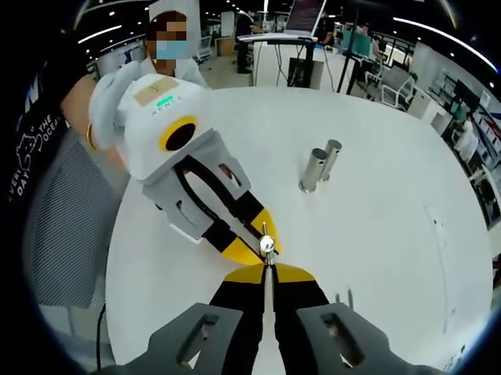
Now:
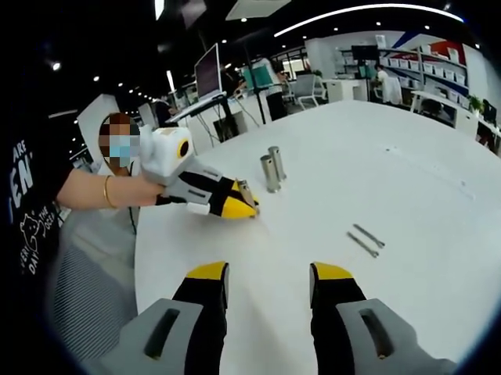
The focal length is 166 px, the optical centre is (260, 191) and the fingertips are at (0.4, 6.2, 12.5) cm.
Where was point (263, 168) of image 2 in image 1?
[309, 160]
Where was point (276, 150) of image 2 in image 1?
[337, 150]
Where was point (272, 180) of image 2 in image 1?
[311, 177]
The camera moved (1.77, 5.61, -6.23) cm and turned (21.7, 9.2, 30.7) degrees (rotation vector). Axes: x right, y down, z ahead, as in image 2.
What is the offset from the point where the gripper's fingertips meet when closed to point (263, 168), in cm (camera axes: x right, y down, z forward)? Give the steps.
Match in image 1: (309, 160)
Lens distortion: small
Corrected for the turn = (309, 160) rotated by (-21.7, -9.2, -30.7) degrees = (276, 208)
Shift in y = 208 - 168 = 40 px
Pixels from centre = 208 - 191 = 17 px
Depth = (focal length * move down - pixels from centre * move ahead) / shift = (166 * 5.61 - 17 * (-6.23)) / 40 = (931.26 - (-105.91)) / 40 = 1037.17 / 40 = 25.9 cm
Right of the camera = (x - centre x) * depth / focal length = (263 - 260) * 25.9 / 166 = 0.5 cm
Down from the camera = (y - centre y) * depth / focal length = (168 - 191) * 25.9 / 166 = -3.6 cm
Offset = (right, down, depth) - fingertips = (0.5, -3.6, 25.9) - (0.4, 6.2, 12.5) = (0.1, -9.8, 13.4) cm
Between the fingers? no
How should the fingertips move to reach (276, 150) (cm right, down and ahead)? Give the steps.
Match in image 1: (337, 150)
Lens distortion: too large to triangulate
Depth ~ 27.8 cm
Right of the camera ~ 2.8 cm
Down from the camera ~ -7.0 cm
Offset = (right, down, depth) - fingertips = (2.8, -7.0, 27.8) - (0.4, 6.2, 12.5) = (2.4, -13.2, 15.3) cm
Between the fingers? no
